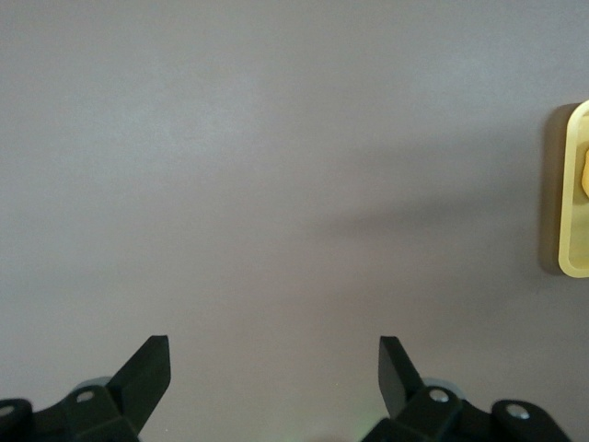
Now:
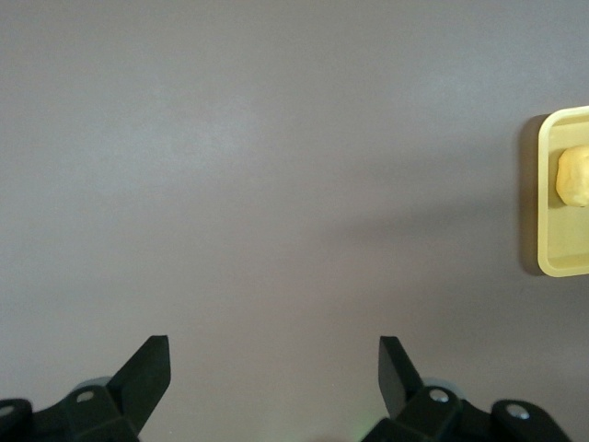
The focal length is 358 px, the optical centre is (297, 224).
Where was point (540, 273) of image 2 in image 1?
[560, 273]
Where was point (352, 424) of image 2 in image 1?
[356, 424]
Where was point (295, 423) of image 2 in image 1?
[297, 422]
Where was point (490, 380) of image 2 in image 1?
[501, 382]
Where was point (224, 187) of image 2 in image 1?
[226, 175]
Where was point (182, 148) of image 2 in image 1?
[182, 132]
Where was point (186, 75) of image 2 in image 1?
[186, 52]
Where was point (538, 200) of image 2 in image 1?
[563, 195]
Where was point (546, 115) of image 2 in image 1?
[576, 104]
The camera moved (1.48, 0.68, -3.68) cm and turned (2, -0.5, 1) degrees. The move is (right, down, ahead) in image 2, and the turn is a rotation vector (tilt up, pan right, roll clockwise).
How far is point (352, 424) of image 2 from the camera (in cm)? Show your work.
In image 1: (356, 424)
Lens distortion: small
Corrected for the turn = (356, 424) rotated by (-2, 0.5, -1) degrees = (364, 440)
Parallax in y = 440 - 424 = 16 px
Pixels from centre = 440 - 224 = 216 px
Depth = (focal length * move down - pixels from centre * move ahead) / parallax = (358 * 0.68 - 216 * (-3.68)) / 16 = (243.44 - (-794.88)) / 16 = 1038.32 / 16 = 64.9 cm
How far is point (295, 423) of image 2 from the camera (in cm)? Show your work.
In image 1: (297, 422)
Lens distortion: small
Corrected for the turn = (297, 422) rotated by (-2, 0.5, -1) degrees = (304, 439)
Parallax in y = 439 - 423 = 16 px
Pixels from centre = 439 - 224 = 215 px
Depth = (focal length * move down - pixels from centre * move ahead) / parallax = (358 * 0.68 - 215 * (-3.68)) / 16 = (243.44 - (-791.2)) / 16 = 1034.64 / 16 = 64.7 cm
